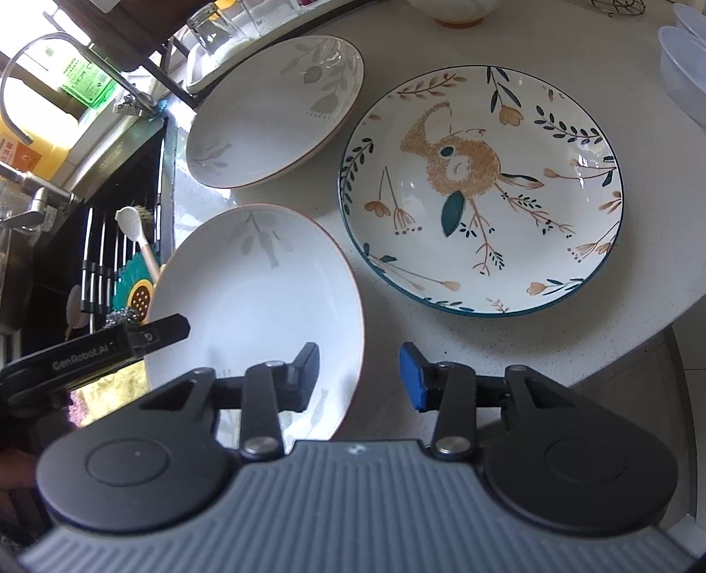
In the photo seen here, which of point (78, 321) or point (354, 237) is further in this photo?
point (78, 321)

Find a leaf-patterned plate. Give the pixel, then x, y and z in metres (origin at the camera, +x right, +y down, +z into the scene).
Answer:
(274, 110), at (-0.084, -0.160, 0.291)

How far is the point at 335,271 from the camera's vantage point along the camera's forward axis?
0.193 m

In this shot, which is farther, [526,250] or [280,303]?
[280,303]

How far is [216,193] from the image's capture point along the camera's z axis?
0.944 feet

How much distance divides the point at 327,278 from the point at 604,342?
18.1cm

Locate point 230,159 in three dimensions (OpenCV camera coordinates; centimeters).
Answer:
(-12.2, -10.6, 28.2)

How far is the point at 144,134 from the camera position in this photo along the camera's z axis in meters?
0.396

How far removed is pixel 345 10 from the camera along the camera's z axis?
0.309m

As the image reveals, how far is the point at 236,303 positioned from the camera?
0.237 metres

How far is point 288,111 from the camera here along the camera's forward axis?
28.2 cm

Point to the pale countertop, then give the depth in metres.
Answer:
(574,344), 0.163 metres

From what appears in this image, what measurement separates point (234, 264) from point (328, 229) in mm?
78

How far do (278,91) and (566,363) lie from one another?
0.346 metres

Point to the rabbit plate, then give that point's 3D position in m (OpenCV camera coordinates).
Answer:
(481,190), at (0.081, -0.053, 0.198)

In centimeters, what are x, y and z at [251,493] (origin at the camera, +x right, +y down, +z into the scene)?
(-1.7, 3.6, 4.1)

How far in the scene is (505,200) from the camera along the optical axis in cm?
19.1

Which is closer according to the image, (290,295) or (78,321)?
(290,295)

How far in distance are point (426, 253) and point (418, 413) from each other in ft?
0.326

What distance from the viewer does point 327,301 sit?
202 mm
